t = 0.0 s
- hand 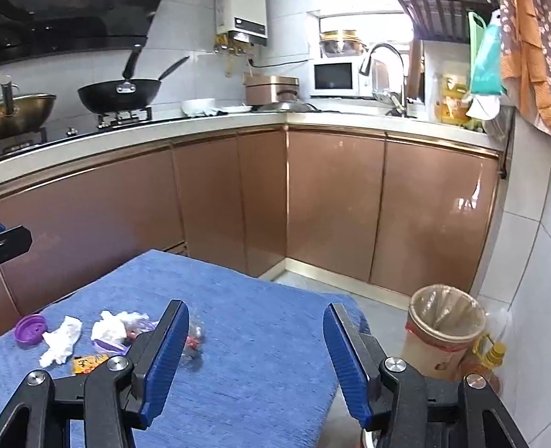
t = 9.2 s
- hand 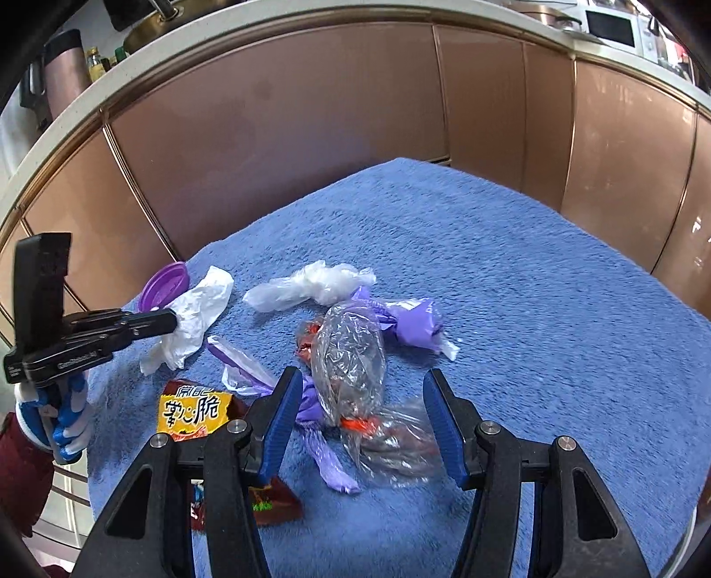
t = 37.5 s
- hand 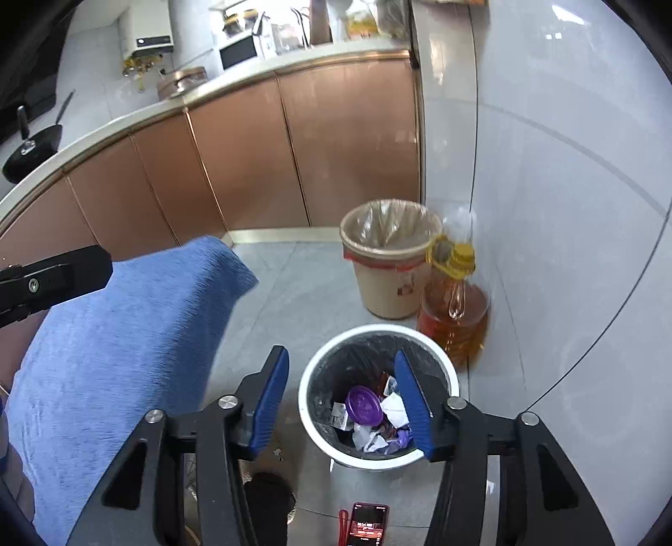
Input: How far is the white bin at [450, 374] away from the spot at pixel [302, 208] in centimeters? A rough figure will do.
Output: 87
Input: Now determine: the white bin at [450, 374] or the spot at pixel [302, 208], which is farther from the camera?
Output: spot at pixel [302, 208]
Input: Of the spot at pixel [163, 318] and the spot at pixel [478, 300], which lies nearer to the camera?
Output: spot at pixel [163, 318]
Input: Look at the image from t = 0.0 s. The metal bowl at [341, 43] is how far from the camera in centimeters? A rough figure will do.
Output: 148
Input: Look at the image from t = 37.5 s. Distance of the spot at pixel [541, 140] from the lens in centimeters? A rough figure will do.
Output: 23
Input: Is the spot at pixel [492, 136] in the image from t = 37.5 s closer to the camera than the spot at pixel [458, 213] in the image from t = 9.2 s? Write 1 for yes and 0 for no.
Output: 0
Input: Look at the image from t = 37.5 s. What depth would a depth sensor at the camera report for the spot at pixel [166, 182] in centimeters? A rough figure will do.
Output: 77
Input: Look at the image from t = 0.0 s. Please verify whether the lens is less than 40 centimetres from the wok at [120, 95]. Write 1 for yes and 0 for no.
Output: 0
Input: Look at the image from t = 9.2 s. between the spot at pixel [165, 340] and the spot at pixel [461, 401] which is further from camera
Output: spot at pixel [165, 340]
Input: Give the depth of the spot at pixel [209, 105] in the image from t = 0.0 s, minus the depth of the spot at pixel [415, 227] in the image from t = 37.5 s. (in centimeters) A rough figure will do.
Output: 59
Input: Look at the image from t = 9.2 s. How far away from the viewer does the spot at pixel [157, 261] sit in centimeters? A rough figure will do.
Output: 39
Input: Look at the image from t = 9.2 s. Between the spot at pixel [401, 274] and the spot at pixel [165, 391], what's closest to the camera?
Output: spot at pixel [165, 391]
